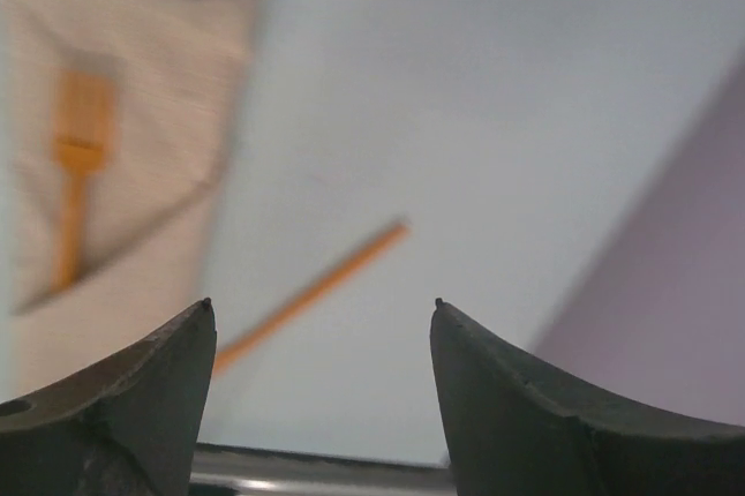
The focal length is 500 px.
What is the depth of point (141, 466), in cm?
8.7
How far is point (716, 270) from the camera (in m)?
0.305
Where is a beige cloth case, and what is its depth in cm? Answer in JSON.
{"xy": [151, 28], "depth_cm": 19.2}
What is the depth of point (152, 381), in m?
0.093
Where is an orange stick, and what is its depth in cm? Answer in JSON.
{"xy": [382, 241], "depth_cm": 29.6}
